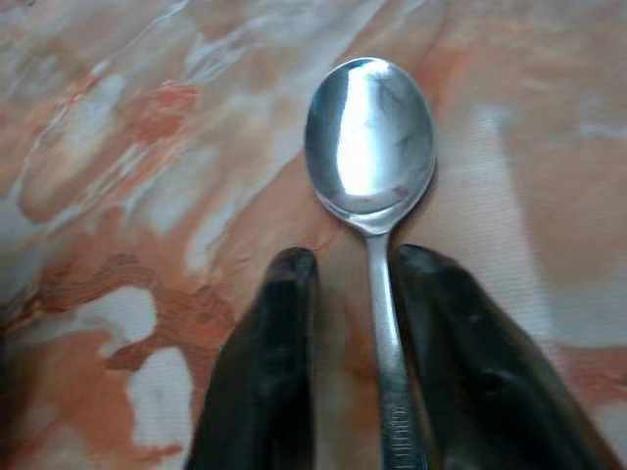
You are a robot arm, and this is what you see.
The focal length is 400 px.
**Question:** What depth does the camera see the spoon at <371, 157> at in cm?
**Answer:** The picture puts the spoon at <371, 157> at a depth of 12.9 cm.

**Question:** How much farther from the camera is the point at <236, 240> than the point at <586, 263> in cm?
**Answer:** Behind the point at <586, 263>, at a greater camera distance, sits the point at <236, 240>, by 4.1 cm.

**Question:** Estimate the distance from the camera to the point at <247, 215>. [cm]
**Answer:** The depth of the point at <247, 215> is 14.0 cm.

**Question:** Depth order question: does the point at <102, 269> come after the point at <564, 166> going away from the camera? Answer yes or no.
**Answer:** yes

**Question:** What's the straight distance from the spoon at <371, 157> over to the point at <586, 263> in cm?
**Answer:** The vector from the spoon at <371, 157> to the point at <586, 263> has a length of 6.7 cm.

